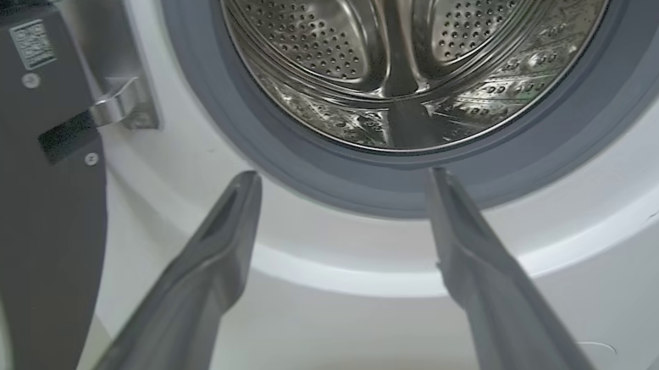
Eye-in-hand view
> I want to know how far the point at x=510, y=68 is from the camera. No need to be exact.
61 centimetres
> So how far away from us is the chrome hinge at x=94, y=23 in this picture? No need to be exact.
26 centimetres
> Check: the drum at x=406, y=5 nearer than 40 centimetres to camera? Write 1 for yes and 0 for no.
0
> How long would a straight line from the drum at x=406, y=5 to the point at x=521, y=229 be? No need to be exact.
40 centimetres
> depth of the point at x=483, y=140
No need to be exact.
39 centimetres
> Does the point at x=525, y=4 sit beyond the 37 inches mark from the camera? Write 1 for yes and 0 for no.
0
